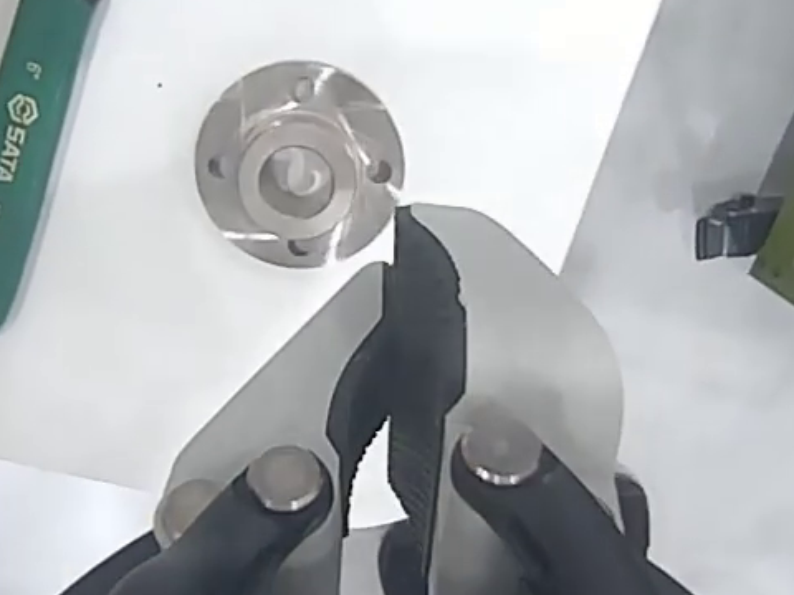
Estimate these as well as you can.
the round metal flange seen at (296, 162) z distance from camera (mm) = 217
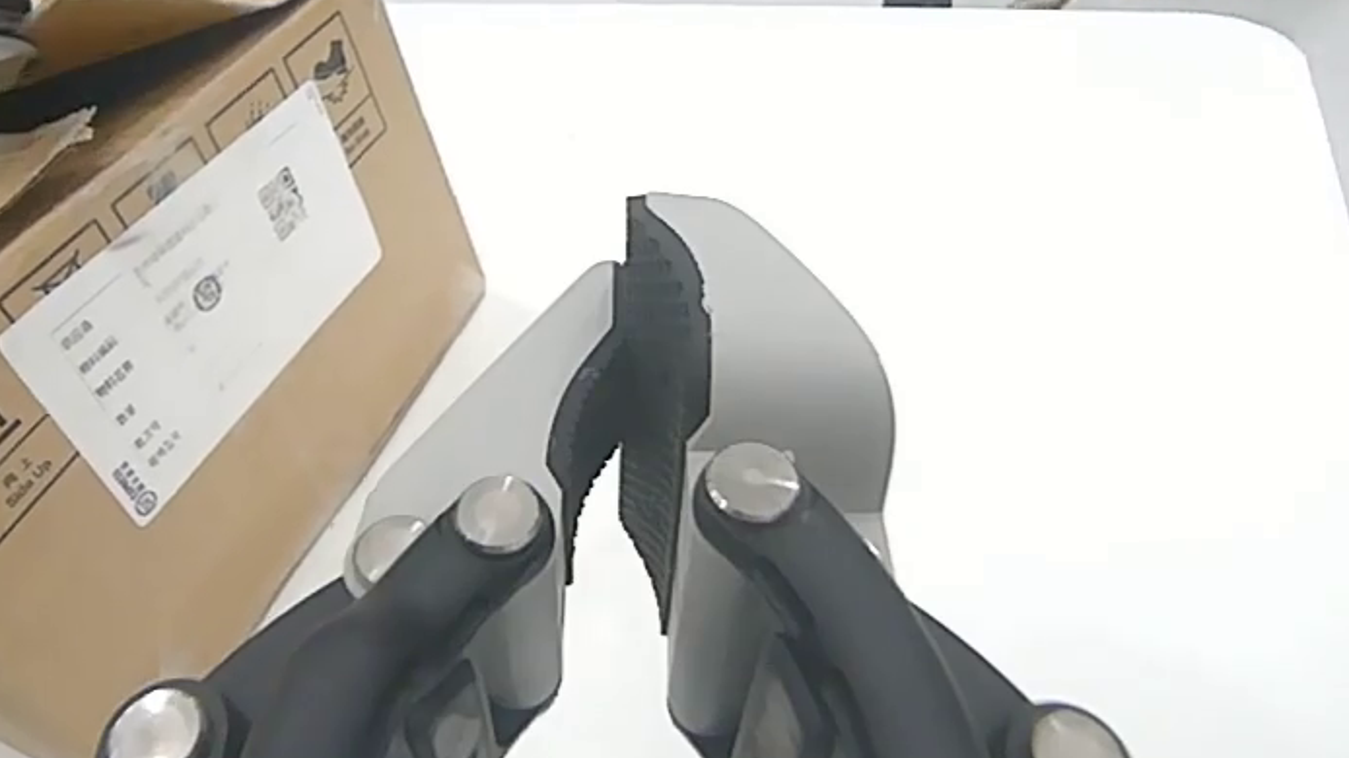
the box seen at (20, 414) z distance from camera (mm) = 231
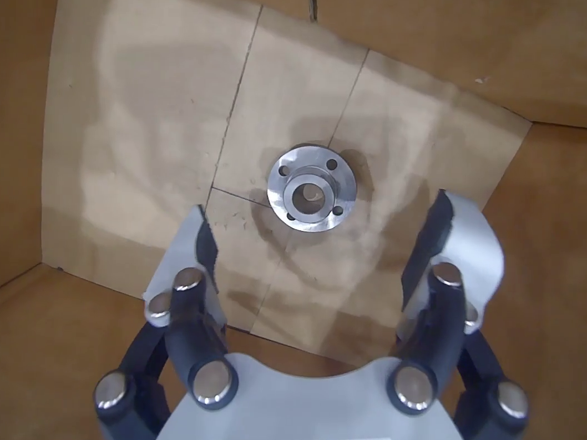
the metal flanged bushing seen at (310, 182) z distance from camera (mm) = 157
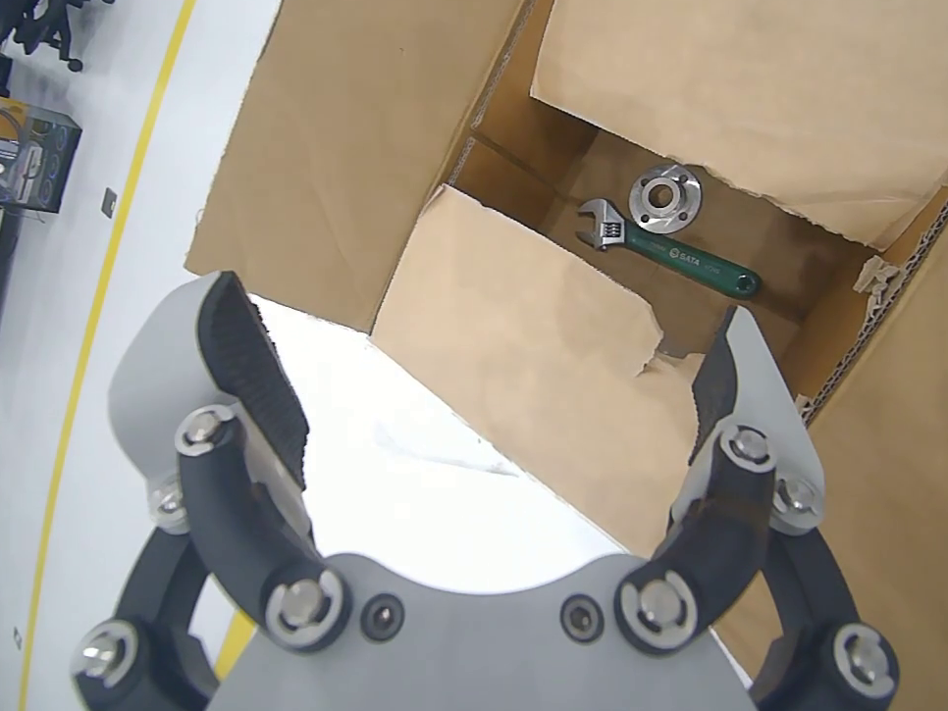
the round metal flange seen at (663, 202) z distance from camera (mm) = 383
